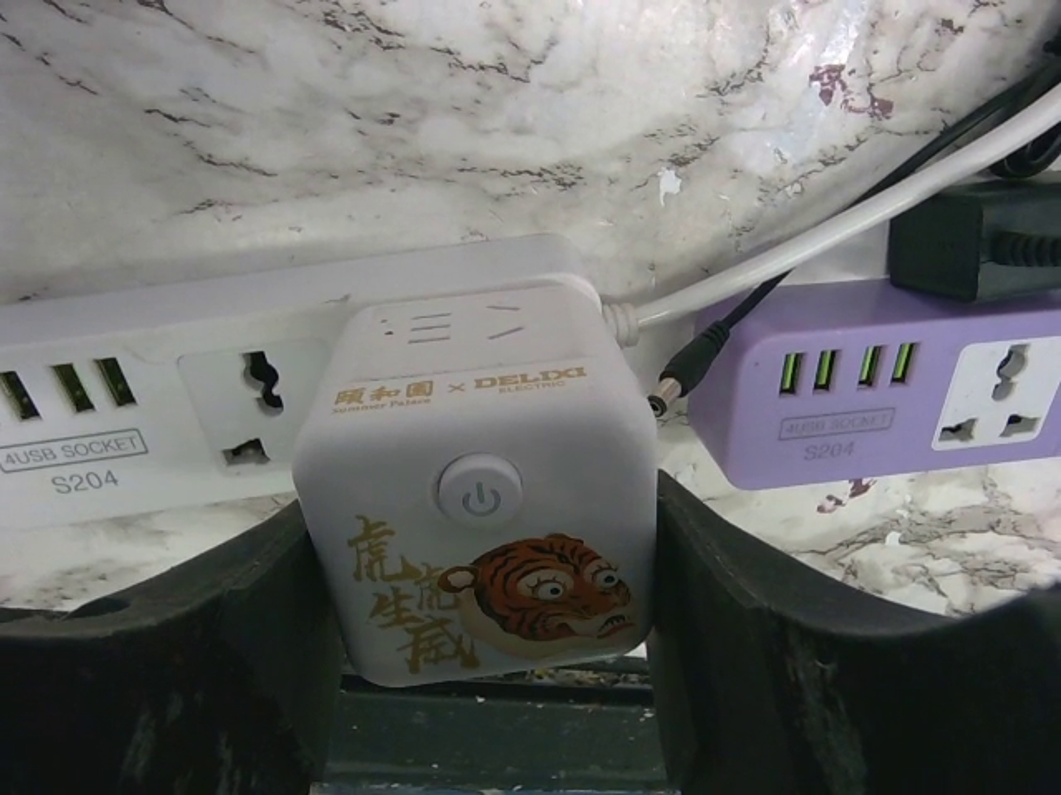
Which way should the marble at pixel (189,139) slide to reach the farther side edge of the photo, right or left?
(A) right
(B) left
=> A
Is it true that the marble is anywhere but the left half of the image?
(A) no
(B) yes
=> A
Which would a lidar pulse from the camera bounce back from later: the marble or the white charger?
(A) the white charger
(B) the marble
=> B
